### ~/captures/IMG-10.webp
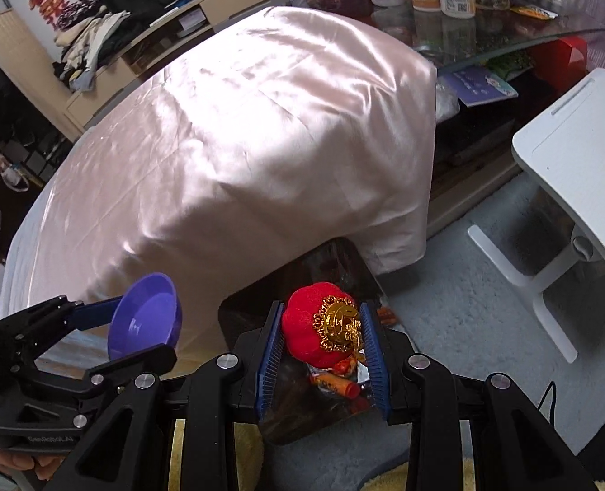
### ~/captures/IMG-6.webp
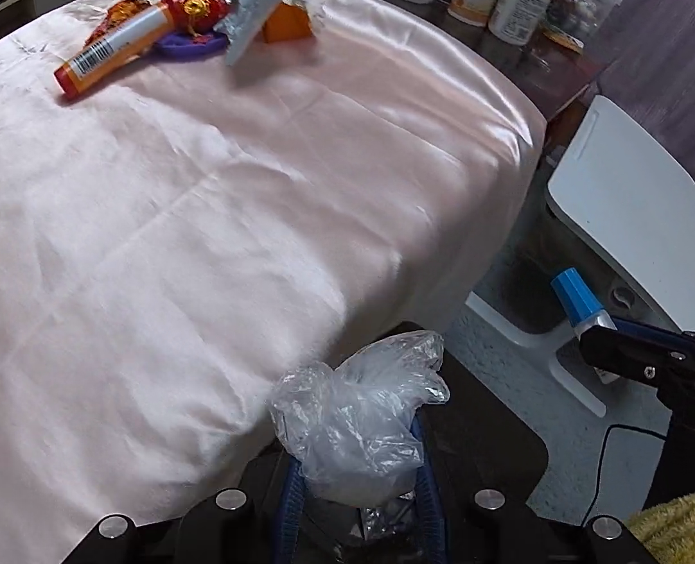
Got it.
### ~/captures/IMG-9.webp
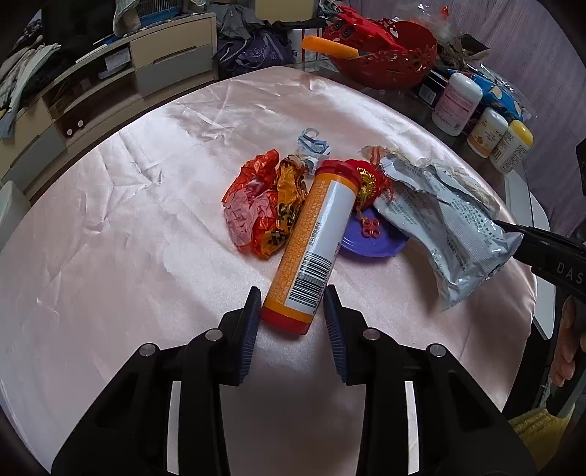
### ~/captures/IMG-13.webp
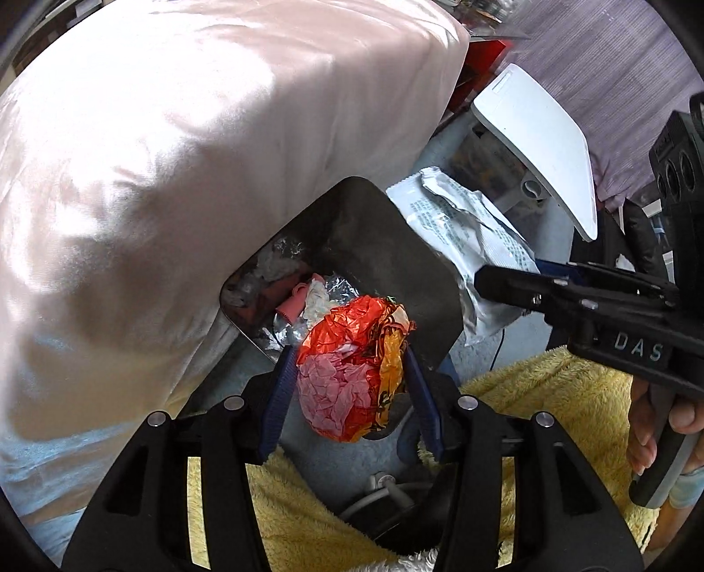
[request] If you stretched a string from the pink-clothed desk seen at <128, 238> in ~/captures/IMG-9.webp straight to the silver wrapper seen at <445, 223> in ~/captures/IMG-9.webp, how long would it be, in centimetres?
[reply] Roughly 22.1cm.
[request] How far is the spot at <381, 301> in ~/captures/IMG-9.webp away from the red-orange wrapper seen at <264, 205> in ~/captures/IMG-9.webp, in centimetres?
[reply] About 9.7cm apart.
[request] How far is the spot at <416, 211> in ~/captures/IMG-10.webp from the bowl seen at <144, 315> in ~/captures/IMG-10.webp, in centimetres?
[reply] Looks like 29.2cm.
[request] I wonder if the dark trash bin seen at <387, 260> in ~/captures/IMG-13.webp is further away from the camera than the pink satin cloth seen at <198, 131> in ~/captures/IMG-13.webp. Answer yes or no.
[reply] yes
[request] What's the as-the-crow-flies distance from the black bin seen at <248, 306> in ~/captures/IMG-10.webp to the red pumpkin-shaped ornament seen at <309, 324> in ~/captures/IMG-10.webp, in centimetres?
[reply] It comes to 25.8cm.
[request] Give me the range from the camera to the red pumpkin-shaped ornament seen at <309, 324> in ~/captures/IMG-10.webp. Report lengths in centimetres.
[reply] It's about 10.5cm away.
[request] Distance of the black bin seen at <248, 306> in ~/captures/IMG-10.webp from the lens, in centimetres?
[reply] Looks like 34.8cm.
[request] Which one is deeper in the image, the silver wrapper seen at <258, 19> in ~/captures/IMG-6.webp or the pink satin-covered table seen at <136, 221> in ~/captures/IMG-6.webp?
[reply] The silver wrapper is deeper.
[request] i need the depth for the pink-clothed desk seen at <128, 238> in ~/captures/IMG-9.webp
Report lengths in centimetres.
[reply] 14.0cm.
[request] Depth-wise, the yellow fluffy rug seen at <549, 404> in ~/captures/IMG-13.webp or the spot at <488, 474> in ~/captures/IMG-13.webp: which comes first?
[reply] It's the spot at <488, 474> in ~/captures/IMG-13.webp.
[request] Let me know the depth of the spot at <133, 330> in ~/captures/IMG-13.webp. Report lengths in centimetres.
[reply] Its depth is about 10.1cm.
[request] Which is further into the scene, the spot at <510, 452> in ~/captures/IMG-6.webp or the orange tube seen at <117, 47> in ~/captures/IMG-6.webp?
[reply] The spot at <510, 452> in ~/captures/IMG-6.webp, I'd say.
